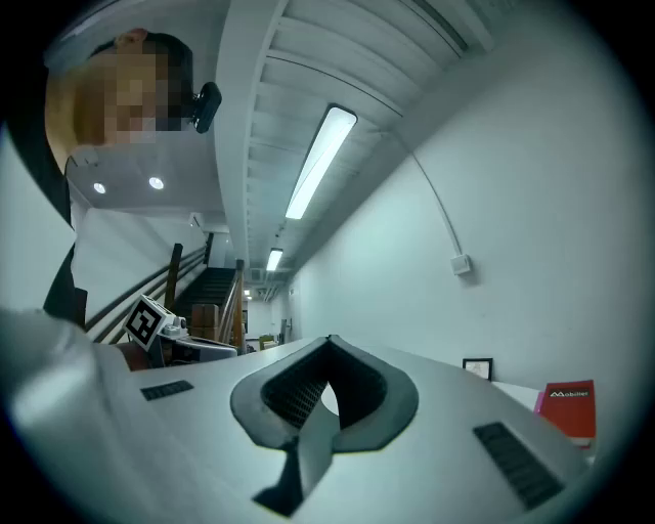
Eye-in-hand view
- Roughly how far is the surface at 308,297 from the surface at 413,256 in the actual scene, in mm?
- 2144 millimetres.
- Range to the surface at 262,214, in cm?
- 207.0 centimetres.
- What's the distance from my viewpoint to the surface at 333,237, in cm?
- 200.7 centimetres.
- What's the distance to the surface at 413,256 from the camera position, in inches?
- 36.5 inches.
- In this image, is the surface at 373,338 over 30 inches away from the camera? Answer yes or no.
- Yes.
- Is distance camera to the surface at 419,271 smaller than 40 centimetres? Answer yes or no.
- No.
